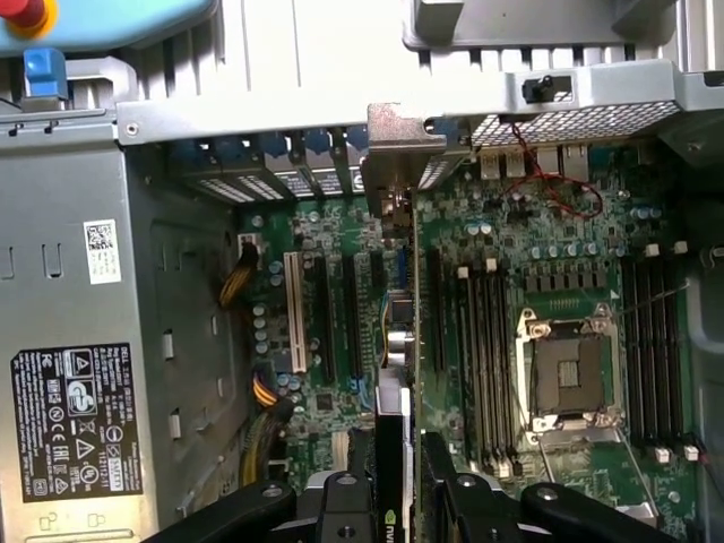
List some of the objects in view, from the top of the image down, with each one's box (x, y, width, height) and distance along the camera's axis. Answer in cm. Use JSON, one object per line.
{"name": "thin red wire", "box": [505, 124, 98, 95], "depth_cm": 32.0}
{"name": "green motherboard", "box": [241, 147, 456, 389], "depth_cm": 32.7}
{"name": "black yellow cable bundle", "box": [218, 242, 41, 67], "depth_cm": 26.2}
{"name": "black yellow cable bundle", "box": [252, 372, 26, 35], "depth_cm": 29.5}
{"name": "black yellow cable bundle", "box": [240, 398, 54, 87], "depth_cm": 25.3}

